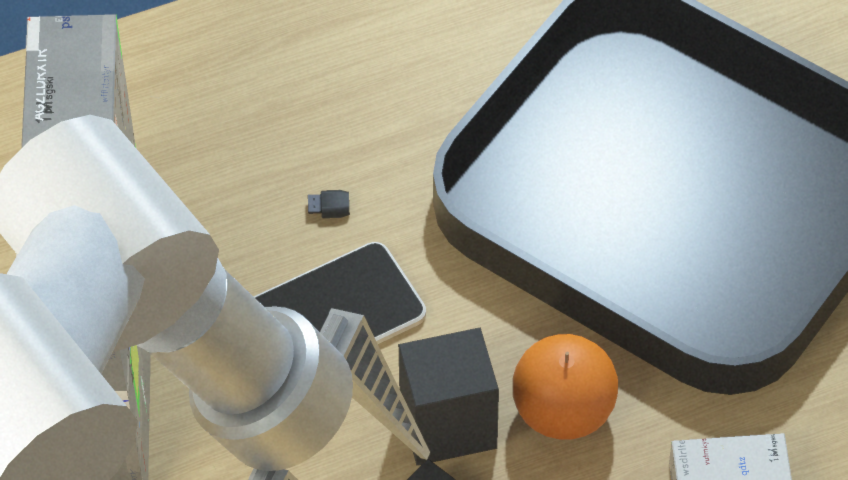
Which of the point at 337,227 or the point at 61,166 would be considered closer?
the point at 61,166

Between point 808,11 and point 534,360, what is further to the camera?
point 808,11

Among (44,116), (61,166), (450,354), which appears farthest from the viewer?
(450,354)

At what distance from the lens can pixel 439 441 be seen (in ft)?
6.40

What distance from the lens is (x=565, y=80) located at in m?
2.14

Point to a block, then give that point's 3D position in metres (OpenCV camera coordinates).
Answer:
(451, 393), at (0.017, 0.096, 1.912)

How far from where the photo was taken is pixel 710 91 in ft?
6.99

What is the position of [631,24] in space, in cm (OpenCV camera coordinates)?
(14.8, -15.3, 216.5)

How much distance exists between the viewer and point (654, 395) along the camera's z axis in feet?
6.56

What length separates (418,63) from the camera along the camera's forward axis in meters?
2.15

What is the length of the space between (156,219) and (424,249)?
0.59 metres

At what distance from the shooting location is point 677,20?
84.79 inches

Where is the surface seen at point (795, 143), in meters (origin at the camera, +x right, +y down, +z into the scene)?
(0.257, -0.067, 2.107)

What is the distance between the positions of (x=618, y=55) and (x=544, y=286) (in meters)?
0.21

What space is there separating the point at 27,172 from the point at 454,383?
0.48 meters

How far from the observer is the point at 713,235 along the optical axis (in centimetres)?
206.5

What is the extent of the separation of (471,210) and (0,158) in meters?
0.33

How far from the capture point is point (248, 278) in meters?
2.05
